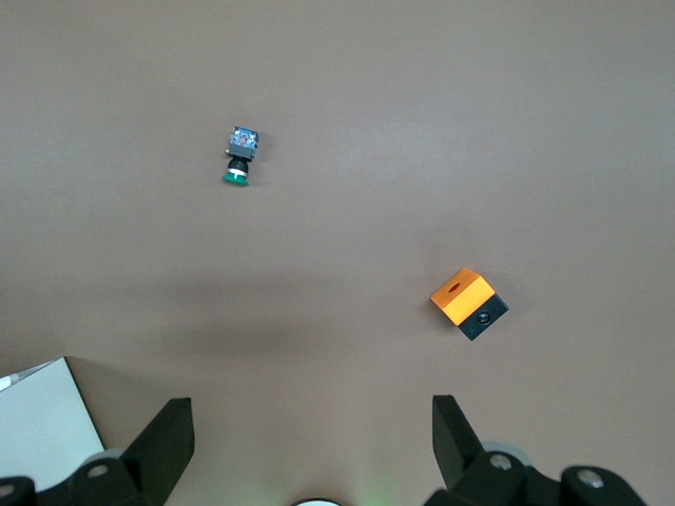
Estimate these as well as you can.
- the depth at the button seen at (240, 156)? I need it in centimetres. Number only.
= 58.8
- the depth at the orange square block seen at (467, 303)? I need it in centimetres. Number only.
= 56.8
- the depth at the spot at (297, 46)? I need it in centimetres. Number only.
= 59.1
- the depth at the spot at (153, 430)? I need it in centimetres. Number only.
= 12.5
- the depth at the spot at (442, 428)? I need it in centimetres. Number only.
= 13.6
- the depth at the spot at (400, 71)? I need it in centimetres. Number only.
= 59.8
